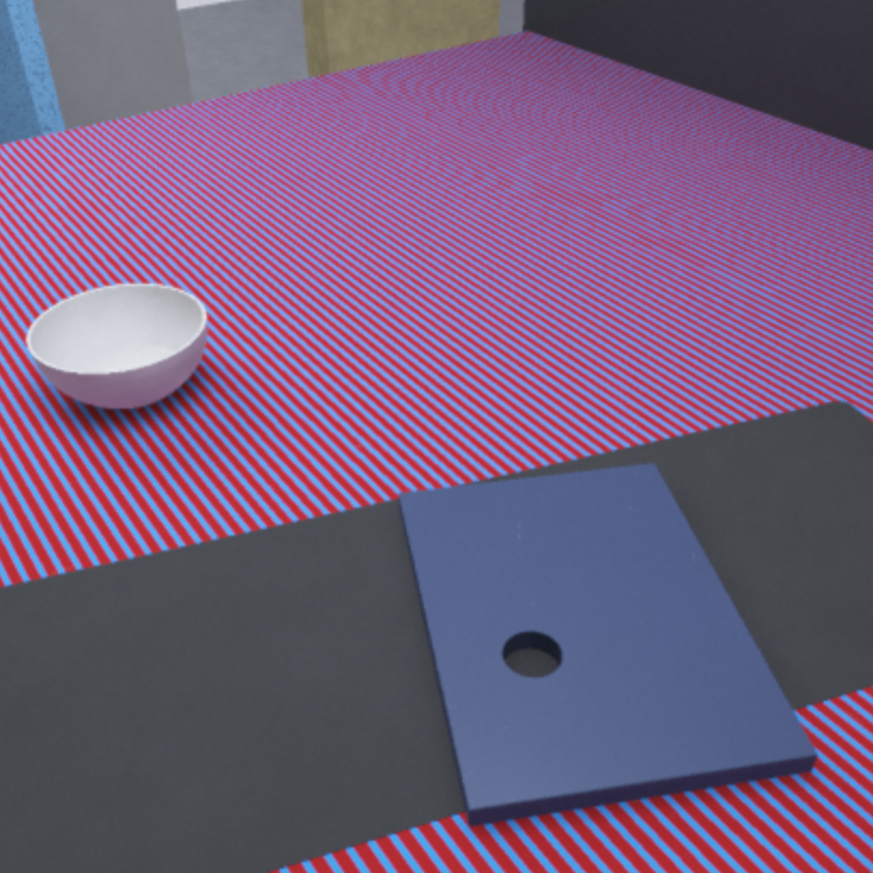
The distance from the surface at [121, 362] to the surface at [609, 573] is 38.1 centimetres.
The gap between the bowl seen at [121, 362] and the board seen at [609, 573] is 17.7 centimetres.
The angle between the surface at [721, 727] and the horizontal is 0°.
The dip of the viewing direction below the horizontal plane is 37°.
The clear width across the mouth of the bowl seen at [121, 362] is 11.2 centimetres.
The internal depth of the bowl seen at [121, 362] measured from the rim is 3.9 centimetres.
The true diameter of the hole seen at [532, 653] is 2.9 centimetres.
